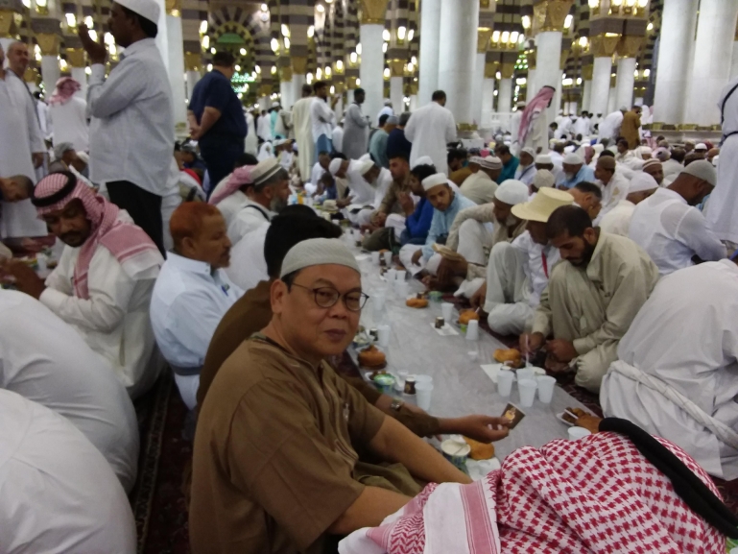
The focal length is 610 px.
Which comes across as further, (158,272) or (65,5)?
(65,5)

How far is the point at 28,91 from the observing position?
502 centimetres

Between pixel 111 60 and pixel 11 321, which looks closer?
pixel 11 321

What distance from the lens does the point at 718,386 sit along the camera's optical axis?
2.17 m

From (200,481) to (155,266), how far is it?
148 cm

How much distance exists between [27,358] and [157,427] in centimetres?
103

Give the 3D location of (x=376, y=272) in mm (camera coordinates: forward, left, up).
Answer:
(4523, -57, 36)

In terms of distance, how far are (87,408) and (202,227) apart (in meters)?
0.79

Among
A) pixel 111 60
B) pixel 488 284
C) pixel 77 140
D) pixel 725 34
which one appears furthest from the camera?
pixel 111 60

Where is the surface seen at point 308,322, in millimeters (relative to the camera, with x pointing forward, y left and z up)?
(1304, 129, -96)

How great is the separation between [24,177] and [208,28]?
21.0 m

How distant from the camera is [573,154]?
5.96m

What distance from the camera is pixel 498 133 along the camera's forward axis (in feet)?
52.6

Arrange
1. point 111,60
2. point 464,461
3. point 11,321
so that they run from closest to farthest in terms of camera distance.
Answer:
point 11,321 → point 464,461 → point 111,60

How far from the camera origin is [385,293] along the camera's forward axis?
367cm

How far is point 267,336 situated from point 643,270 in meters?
2.03

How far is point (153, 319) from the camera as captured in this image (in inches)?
89.3

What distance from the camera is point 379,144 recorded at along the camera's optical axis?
317 inches

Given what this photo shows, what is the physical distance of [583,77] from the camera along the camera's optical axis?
20.4 metres

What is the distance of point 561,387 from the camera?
110 inches

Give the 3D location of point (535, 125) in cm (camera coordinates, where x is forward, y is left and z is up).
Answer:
(774, -211, 192)

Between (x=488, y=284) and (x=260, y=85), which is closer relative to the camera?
(x=488, y=284)

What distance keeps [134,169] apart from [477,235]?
7.23ft
